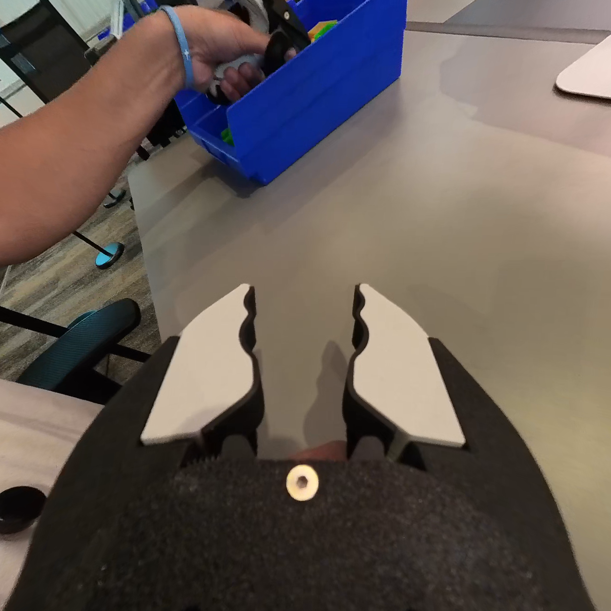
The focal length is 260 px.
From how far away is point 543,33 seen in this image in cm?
31.9

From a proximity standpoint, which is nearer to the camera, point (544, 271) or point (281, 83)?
point (544, 271)

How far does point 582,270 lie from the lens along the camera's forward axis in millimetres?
179

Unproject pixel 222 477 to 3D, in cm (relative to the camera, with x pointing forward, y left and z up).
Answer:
(5.0, 1.6, -3.3)

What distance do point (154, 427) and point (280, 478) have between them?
0.113 feet

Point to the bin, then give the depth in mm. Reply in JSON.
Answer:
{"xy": [314, 89], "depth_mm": 315}

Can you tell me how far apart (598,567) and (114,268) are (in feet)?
7.675

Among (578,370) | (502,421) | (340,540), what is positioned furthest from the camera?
(578,370)

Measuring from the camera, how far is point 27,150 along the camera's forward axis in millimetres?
272

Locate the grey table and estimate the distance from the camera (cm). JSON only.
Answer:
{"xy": [430, 214], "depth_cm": 24.6}

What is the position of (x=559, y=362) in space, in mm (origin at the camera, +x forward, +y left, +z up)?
(160, -158, -36)

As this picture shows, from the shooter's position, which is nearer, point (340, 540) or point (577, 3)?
point (340, 540)

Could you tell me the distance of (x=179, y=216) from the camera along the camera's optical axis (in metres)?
0.404

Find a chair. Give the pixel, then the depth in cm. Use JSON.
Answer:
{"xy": [79, 347], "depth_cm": 39.1}

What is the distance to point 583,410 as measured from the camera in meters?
0.146

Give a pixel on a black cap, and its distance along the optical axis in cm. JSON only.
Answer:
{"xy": [20, 509], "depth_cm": 20.9}

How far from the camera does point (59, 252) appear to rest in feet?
7.577

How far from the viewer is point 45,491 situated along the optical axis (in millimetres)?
233

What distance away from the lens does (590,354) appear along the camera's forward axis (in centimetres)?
15.6

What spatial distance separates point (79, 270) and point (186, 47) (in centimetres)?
238.7

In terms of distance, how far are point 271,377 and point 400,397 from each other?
0.539 feet
